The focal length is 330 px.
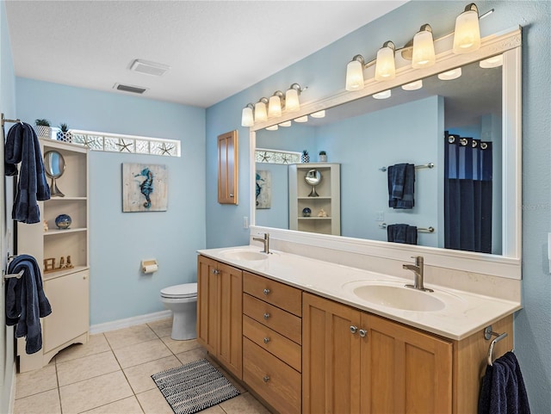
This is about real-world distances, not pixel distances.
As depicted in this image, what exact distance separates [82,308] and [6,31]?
2.21m

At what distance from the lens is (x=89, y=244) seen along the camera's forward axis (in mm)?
3316

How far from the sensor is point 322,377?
1.62 metres

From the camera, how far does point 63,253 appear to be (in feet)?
10.2

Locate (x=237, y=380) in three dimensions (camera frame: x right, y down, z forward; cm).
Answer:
(-28, 127, 245)

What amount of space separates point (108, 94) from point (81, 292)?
1965 millimetres

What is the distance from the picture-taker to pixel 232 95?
3.50m

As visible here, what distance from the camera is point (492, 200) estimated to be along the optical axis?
1.53 meters

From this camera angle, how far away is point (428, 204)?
1.80 m

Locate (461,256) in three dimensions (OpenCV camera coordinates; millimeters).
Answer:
(901, 238, 1620)

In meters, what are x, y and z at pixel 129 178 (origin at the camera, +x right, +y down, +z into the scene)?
(-1.55, -0.30, 3.54)

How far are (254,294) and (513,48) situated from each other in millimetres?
1828

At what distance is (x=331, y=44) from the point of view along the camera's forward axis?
2.34 metres

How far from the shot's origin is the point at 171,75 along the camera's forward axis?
117 inches

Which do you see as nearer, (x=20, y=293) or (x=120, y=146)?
(x=20, y=293)

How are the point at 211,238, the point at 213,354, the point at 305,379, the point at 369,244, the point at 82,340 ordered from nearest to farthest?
the point at 305,379 → the point at 369,244 → the point at 213,354 → the point at 82,340 → the point at 211,238

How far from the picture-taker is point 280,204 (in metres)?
2.88

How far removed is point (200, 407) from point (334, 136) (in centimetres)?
201

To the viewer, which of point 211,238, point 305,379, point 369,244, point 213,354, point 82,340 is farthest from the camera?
point 211,238

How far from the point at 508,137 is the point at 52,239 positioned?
138 inches

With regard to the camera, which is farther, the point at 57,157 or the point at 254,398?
the point at 57,157

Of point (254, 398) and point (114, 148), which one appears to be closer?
point (254, 398)

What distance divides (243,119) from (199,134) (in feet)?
3.83
